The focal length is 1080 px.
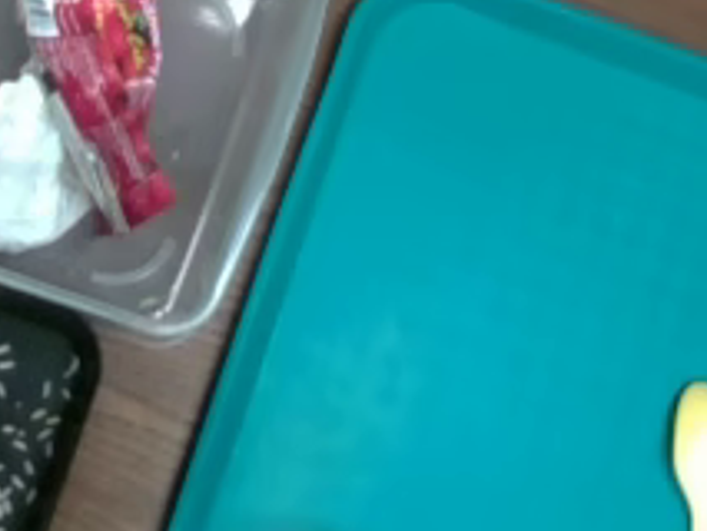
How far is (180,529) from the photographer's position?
1.516 ft

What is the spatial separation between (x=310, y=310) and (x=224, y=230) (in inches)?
3.28

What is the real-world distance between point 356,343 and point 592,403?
0.366ft

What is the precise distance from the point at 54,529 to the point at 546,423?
22.3cm

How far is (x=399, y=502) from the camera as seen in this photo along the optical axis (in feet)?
1.612

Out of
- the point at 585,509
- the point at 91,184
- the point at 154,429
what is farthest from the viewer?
the point at 585,509

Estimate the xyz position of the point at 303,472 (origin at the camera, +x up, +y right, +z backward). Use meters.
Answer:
(-0.090, -0.024, -0.483)

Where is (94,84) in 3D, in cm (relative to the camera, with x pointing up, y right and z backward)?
(7.8, -11.2, -45.1)

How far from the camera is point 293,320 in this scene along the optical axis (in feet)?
1.602

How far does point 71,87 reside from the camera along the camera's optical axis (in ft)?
1.454

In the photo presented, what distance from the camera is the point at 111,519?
0.463 metres

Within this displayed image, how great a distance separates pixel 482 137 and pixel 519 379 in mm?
113

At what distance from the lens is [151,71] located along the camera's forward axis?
0.461m

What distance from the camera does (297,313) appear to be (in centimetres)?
48.9

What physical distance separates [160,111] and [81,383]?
0.413 ft

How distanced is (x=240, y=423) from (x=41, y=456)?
8.7 centimetres

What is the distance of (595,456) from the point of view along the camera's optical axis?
0.514 meters

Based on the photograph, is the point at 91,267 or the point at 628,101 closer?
the point at 91,267

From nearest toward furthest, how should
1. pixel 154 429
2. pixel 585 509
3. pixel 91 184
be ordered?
pixel 91 184 < pixel 154 429 < pixel 585 509

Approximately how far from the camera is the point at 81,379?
1.512 feet

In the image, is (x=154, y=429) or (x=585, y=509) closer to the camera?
(x=154, y=429)

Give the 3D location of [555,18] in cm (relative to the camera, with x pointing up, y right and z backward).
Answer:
(11.8, 9.4, -52.1)
